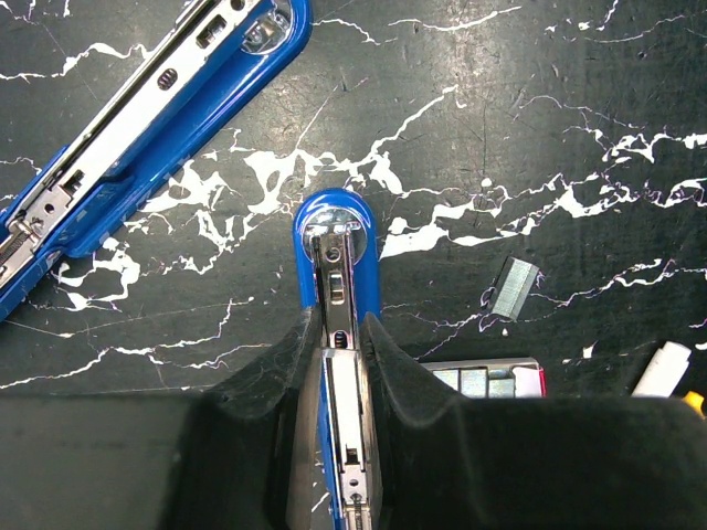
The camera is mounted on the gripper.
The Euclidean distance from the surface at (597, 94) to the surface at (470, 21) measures 6 cm.
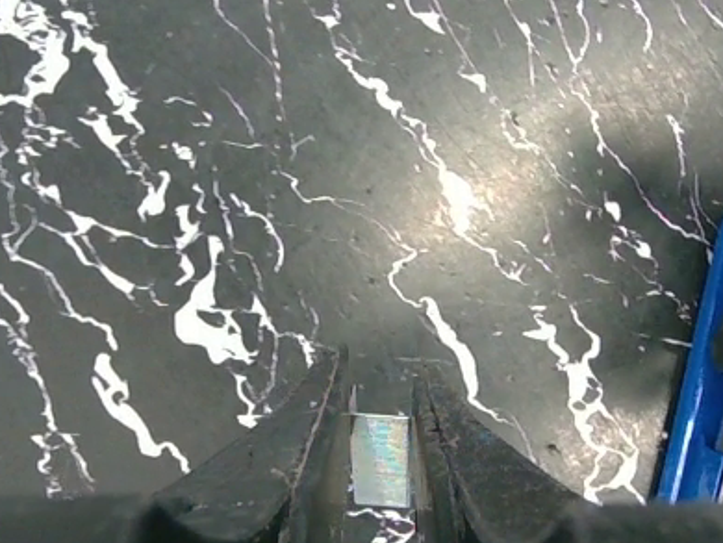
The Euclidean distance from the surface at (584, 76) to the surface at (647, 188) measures 6 cm.
